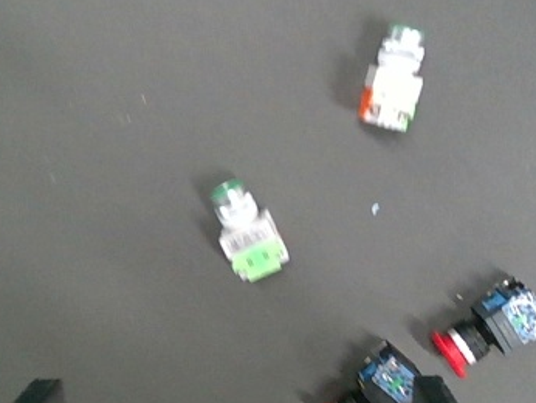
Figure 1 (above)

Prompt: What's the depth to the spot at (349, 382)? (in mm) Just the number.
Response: 466

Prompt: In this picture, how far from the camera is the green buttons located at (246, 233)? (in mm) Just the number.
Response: 404

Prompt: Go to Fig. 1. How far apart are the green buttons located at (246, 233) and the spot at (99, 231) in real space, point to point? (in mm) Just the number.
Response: 111

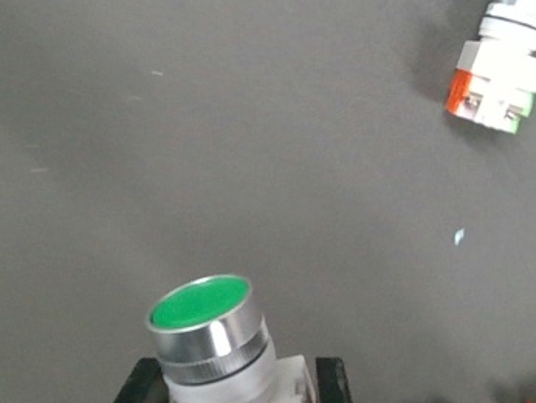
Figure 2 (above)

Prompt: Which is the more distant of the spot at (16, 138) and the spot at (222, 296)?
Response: spot at (16, 138)

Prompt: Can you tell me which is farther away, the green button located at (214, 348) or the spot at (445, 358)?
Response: spot at (445, 358)

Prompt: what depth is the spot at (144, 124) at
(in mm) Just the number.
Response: 315

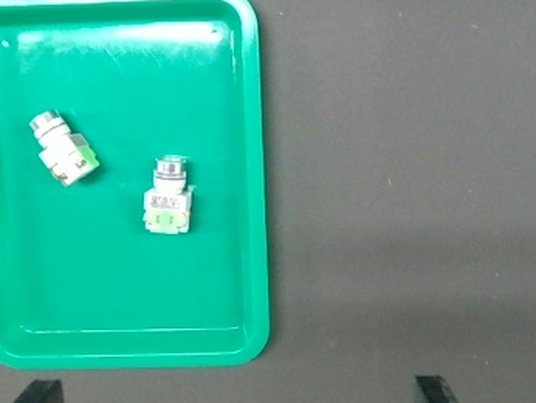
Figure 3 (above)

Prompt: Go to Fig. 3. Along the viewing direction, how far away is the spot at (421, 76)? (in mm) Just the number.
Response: 519

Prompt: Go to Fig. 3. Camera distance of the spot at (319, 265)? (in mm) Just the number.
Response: 553

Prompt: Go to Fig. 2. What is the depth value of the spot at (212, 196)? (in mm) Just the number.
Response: 322

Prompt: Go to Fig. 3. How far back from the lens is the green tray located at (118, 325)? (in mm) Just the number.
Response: 571

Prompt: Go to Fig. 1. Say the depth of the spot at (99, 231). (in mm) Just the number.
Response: 434

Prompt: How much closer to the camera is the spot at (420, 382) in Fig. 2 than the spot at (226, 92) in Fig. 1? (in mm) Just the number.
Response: 68

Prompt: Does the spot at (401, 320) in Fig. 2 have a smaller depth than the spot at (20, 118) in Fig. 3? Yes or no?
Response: yes

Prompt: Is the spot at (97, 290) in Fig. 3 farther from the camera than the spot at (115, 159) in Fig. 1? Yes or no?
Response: yes

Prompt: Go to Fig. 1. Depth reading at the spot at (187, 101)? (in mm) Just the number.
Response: 410

